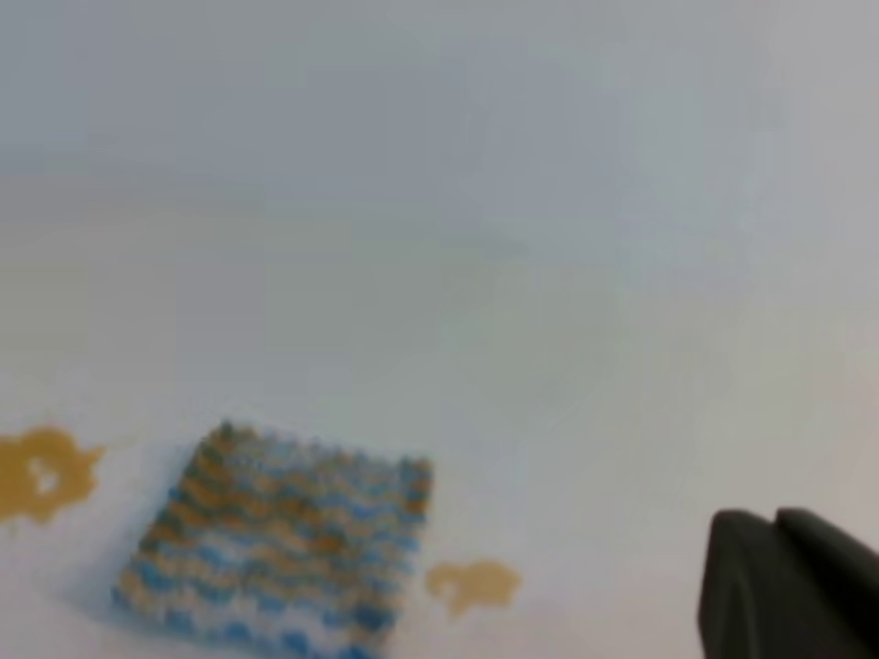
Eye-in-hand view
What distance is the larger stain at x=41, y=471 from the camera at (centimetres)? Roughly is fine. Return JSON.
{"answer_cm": 36}
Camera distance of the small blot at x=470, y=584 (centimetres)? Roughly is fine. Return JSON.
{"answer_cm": 34}
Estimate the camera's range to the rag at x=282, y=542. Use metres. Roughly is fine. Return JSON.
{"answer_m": 0.34}
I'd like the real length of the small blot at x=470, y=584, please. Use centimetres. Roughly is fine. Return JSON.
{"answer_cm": 4}
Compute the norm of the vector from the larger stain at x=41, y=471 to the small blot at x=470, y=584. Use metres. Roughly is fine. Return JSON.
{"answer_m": 0.19}
